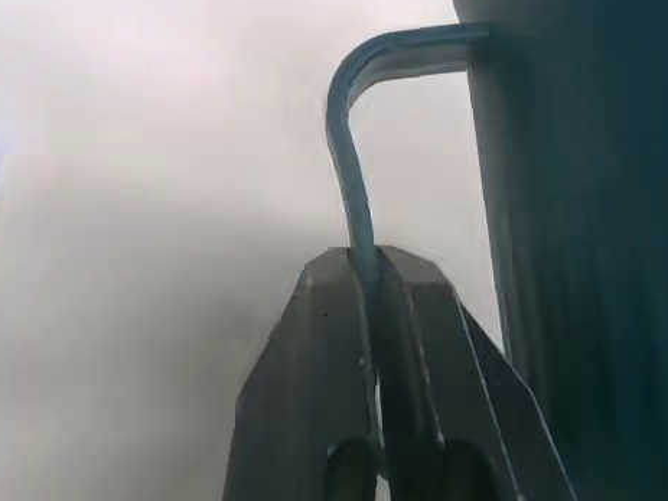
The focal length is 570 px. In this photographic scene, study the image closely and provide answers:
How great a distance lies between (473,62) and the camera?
9.9cm

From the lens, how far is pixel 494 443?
6.0 cm

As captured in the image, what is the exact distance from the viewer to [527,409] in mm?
64

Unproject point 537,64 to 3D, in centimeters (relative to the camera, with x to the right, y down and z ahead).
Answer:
(3.1, -2.9, 8.6)

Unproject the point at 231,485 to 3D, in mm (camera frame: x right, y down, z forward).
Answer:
(-10, 24, 58)

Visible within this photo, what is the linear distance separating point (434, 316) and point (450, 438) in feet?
0.051

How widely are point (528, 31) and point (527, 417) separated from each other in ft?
0.191

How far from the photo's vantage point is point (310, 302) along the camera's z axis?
71mm

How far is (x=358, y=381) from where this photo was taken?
0.061 m

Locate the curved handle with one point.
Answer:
(349, 145)

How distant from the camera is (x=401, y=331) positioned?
7.2 cm

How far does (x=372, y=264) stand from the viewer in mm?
84

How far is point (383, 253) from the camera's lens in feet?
0.281
